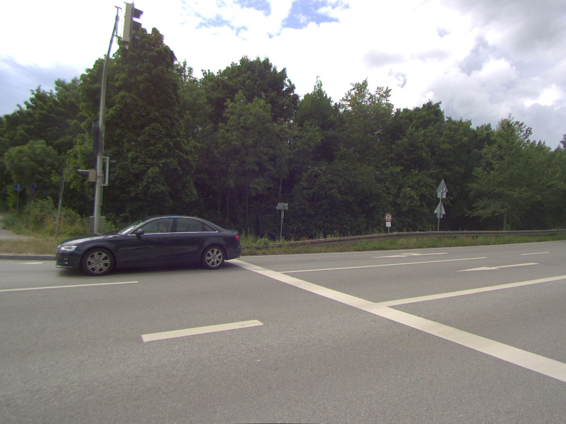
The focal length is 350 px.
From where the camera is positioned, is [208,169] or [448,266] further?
[208,169]

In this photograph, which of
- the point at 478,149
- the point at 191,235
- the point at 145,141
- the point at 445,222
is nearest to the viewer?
the point at 191,235

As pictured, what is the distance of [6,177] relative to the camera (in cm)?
2847

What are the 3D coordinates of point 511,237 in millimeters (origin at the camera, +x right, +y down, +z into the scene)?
(16005, 1723, 24613)

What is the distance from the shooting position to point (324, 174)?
95.3 ft

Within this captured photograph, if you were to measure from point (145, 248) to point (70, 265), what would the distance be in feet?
6.97

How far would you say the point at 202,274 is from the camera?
823cm

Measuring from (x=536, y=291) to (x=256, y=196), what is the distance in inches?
954

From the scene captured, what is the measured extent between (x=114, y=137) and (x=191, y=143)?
15.8ft

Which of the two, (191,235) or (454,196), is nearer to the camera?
(191,235)

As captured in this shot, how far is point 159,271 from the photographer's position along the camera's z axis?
828cm

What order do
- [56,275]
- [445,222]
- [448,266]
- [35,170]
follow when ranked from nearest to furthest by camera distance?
[56,275] → [448,266] → [35,170] → [445,222]

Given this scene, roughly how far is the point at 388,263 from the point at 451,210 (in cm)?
2721

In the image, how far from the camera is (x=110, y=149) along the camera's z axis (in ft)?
58.9

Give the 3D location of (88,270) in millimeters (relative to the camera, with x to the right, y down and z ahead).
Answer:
(-4558, 1308, 8096)

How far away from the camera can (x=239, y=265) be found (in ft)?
31.9

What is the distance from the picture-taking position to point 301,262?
10506 millimetres

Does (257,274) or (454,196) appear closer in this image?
(257,274)

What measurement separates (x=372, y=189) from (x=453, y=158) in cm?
1387

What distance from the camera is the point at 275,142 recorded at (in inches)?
1114

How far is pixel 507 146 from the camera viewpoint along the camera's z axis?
1203 inches

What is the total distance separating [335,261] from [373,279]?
3.04 meters

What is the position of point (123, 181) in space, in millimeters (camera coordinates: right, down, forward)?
(-8263, -1504, 17910)
